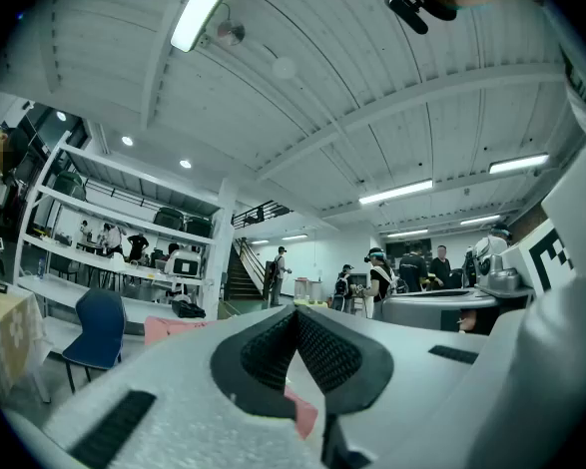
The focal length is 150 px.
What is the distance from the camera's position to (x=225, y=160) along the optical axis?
212.1 cm

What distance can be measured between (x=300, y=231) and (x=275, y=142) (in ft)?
11.934

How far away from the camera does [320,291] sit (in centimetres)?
437.9

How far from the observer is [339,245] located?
443.9 cm

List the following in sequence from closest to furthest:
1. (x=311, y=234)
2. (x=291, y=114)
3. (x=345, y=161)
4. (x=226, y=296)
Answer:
(x=291, y=114)
(x=345, y=161)
(x=226, y=296)
(x=311, y=234)

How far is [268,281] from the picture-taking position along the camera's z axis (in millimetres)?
4491

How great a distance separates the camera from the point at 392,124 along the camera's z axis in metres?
1.330

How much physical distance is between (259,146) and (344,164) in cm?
131.2

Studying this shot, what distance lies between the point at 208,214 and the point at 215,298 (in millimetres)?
1096

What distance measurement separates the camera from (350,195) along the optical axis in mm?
2949

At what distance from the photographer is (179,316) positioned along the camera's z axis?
3.807 ft

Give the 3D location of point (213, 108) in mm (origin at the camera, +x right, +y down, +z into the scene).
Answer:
(-940, -1475, 1326)

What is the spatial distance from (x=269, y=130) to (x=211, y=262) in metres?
1.818

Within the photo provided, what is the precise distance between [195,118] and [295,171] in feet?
5.519

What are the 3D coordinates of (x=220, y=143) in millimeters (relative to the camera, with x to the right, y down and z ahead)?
(-1065, -1329, 1870)

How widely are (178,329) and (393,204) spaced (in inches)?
157.75

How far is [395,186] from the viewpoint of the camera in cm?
242.7

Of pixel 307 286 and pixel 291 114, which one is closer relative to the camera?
pixel 291 114

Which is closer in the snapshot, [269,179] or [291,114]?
[291,114]

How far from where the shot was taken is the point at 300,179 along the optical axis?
8.601 feet

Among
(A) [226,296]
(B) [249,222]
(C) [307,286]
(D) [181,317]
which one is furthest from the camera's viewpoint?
(B) [249,222]

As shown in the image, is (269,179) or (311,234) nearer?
(269,179)

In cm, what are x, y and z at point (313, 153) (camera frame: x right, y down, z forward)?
(29.9, -116.9, 198.8)
